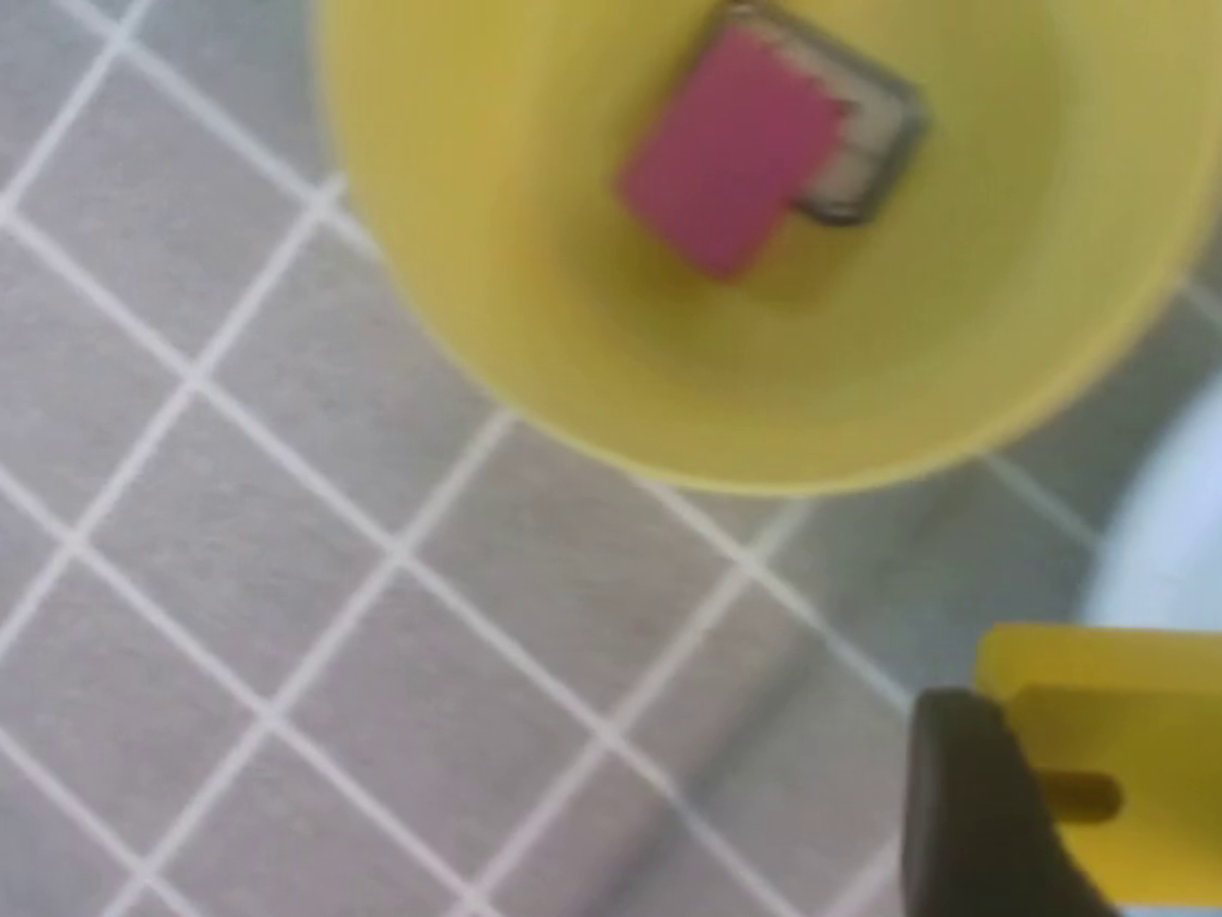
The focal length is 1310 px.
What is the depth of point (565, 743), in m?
0.225
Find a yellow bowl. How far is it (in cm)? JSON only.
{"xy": [785, 327], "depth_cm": 21.2}
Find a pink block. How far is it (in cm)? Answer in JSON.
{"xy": [730, 153], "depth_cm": 20.3}
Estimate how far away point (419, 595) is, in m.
0.229
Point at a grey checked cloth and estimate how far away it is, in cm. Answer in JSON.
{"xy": [330, 656], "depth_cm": 23.3}
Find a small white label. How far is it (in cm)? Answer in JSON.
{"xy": [861, 142], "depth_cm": 20.9}
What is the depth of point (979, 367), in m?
0.191
